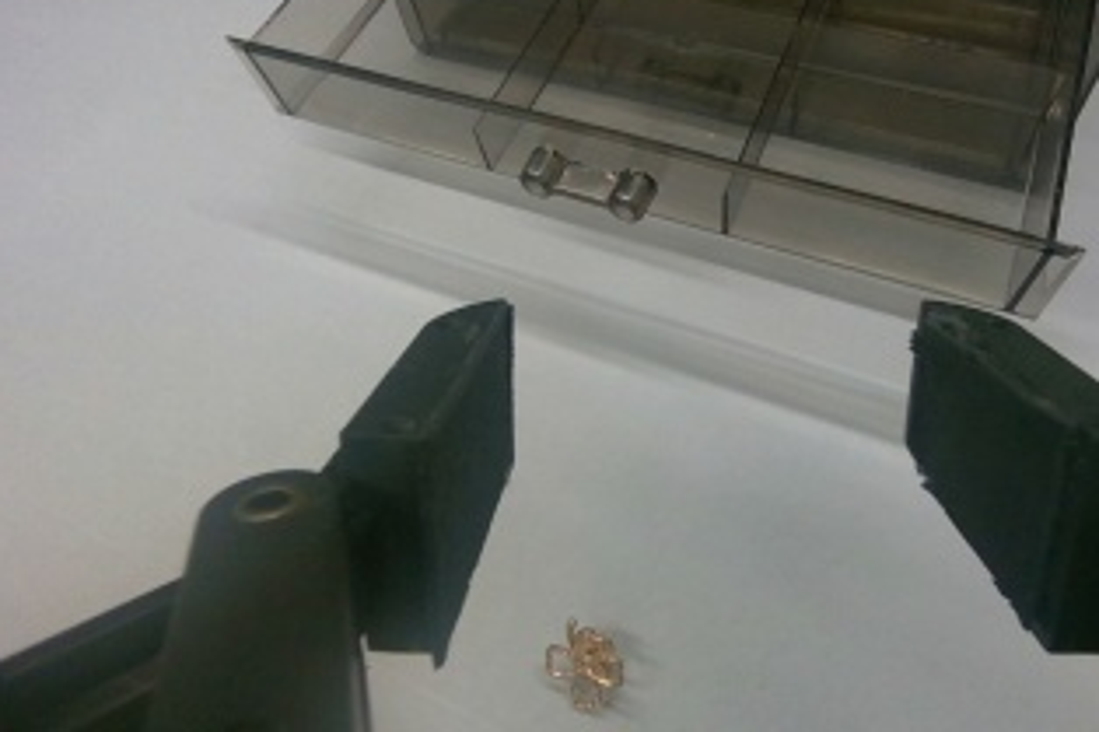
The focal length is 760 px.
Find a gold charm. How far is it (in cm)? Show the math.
Position in the image: (586, 663)
Edges: (556, 644), (614, 688)
Size in the image = sqrt((614 - 556)^2 + (688 - 644)^2) = 73 px
Actual size: about 1.7 cm
Depth = focal length * actual size / size in the image = 760 * 1.7 / 73 = 17.7 cm
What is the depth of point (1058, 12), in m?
0.204
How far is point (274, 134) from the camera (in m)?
0.281
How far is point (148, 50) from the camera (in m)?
0.313
